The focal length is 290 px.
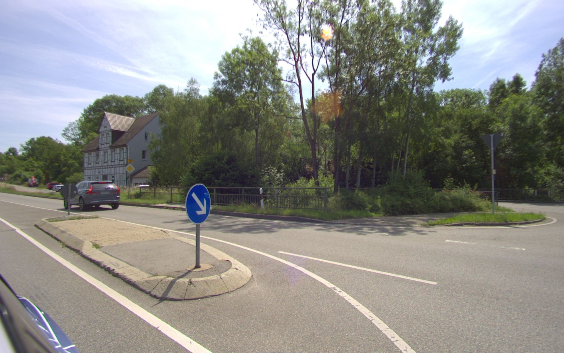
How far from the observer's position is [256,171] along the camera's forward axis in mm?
22564

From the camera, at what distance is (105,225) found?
30.1 ft

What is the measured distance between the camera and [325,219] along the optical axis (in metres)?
10.9

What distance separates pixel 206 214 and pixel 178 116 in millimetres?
21764

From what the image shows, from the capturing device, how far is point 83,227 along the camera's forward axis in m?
8.74

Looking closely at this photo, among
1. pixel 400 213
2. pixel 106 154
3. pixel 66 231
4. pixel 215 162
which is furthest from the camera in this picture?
pixel 106 154

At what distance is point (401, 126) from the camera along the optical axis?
20353mm

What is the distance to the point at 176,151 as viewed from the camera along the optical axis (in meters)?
31.2

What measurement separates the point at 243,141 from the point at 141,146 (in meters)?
23.7

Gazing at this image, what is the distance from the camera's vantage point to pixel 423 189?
1651 cm

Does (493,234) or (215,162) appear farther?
(215,162)

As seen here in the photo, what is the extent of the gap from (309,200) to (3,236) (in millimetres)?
11939

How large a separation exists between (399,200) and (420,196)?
2.16 metres

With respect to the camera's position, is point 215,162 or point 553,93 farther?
point 553,93

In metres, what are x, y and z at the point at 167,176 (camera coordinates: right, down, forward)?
(-12.69, 0.10, 33.85)

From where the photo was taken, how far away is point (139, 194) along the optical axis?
883 inches

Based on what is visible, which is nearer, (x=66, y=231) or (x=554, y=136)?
(x=66, y=231)

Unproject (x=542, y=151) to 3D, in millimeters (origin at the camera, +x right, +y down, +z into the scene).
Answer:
(25567, -2258, 28316)

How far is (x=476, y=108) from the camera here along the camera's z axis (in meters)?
36.5

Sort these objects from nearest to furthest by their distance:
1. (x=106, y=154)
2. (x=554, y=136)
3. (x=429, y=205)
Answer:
1. (x=429, y=205)
2. (x=554, y=136)
3. (x=106, y=154)

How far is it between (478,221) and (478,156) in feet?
79.9

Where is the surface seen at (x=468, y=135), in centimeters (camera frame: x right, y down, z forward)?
(2008, -406, 3082)

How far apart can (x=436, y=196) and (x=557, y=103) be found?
37.7 metres
